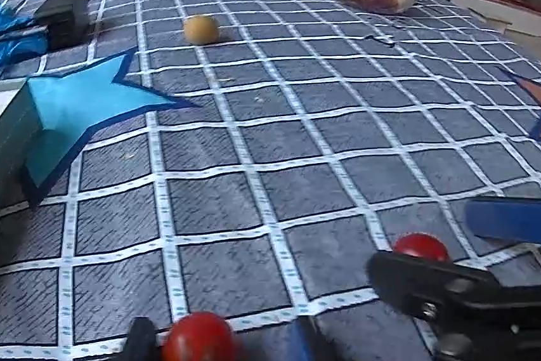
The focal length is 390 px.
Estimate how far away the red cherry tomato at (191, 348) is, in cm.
10.8
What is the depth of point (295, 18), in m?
0.326
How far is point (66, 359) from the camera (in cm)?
12.1
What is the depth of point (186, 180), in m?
0.175
